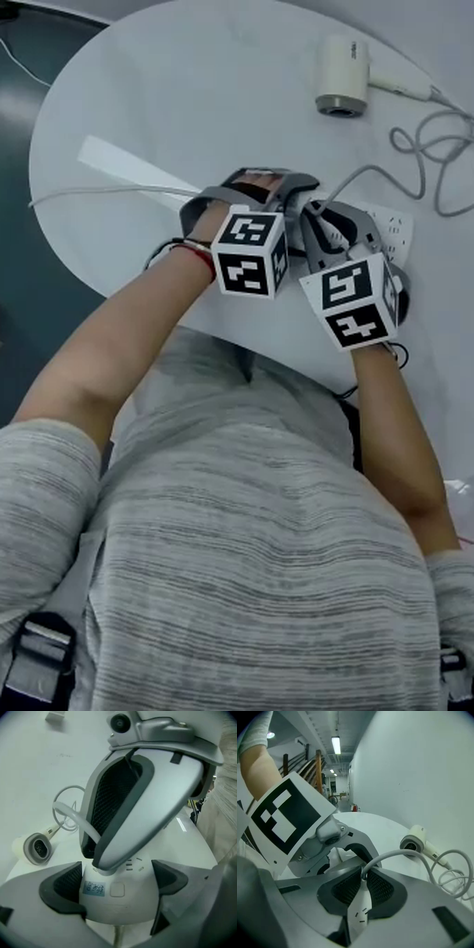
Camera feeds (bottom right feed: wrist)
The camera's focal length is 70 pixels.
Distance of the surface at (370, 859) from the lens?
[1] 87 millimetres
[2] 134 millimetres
2
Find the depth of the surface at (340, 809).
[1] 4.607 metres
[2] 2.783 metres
2
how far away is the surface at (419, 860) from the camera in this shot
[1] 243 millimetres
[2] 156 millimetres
2
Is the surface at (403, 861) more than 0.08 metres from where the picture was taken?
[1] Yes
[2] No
1
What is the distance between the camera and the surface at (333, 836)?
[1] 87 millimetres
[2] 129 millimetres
1
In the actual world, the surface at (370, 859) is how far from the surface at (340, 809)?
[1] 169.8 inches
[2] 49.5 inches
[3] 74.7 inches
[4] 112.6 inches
4
